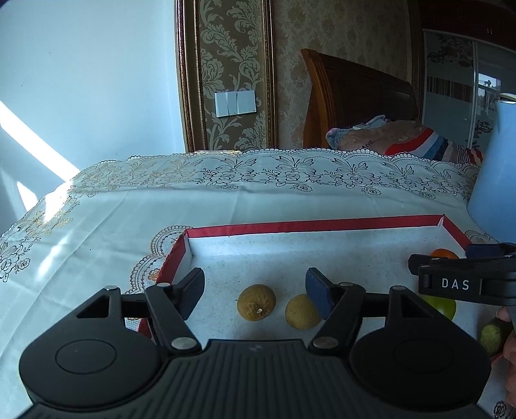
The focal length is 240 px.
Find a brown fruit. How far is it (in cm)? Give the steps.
Pixel: (256, 302)
Edge pixels: (240, 315), (272, 289)
Apparent span = √((272 - 240)² + (315 - 289)²) = 41 px
Physical span ≈ 3.2 cm
Distance from the camera = focal length × physical span / apparent span = 240 × 3.2 / 41 = 18.7 cm
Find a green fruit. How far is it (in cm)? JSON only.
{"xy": [443, 306], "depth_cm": 13.8}
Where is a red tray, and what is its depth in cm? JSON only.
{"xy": [310, 225], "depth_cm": 24.4}
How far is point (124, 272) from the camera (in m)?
0.229
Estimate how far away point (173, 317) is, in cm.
7.3
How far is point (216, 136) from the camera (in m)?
0.827
